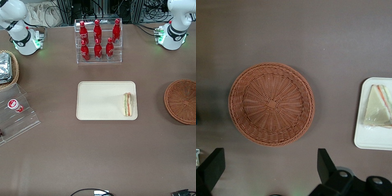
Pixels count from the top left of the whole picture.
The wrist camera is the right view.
Question: The tray at pixel (372, 138) is less than 40 inches from camera, true? Write 1 for yes and 0 for no.
Answer: 1

Question: I want to know how far the sandwich at pixel (382, 107) is from the camera. Measure in inches. Roughly is fine.
Answer: It's roughly 23 inches from the lens.

Question: What's the spatial distance between pixel (242, 172) and the basket at pixel (271, 104), in inches? Roughly is fine.
Answer: That's roughly 13 inches.

Question: Guess how far the basket at pixel (271, 104) is from the lens. Measure in inches. Roughly is fine.
Answer: Approximately 22 inches.

Question: How far does pixel (379, 100) lie from the point of view of this shot, in inches? Roughly is fine.
Answer: Roughly 22 inches.

Question: What's nearer the camera in this picture, pixel (223, 46) or pixel (249, 172)?
Answer: Pixel (223, 46) is closer to the camera.

